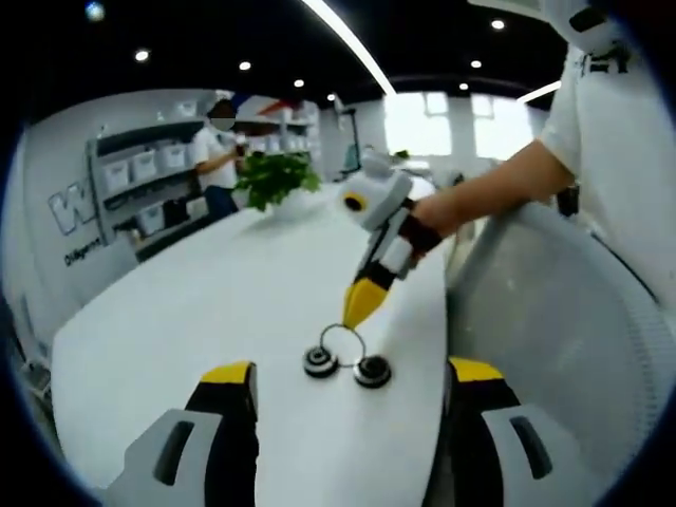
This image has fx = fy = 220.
What's the range from the camera to point [305, 179]?
835 millimetres
quick q: point [375, 97] under 7700 millimetres from the cam?
yes
What's the camera depth reading for point [458, 133]?
3853 millimetres
In three-dimensional space, how far apart are point [196, 299] and point [284, 170]?
572 millimetres
Any idea how far point [458, 133] is from point [190, 246]?
5121 millimetres
What depth does the camera see point [280, 400] at?
213 millimetres
